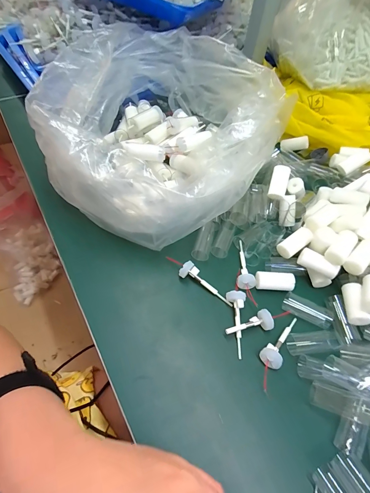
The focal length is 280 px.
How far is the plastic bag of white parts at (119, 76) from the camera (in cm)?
38.2
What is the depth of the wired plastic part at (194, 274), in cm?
31.9
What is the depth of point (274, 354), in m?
0.28
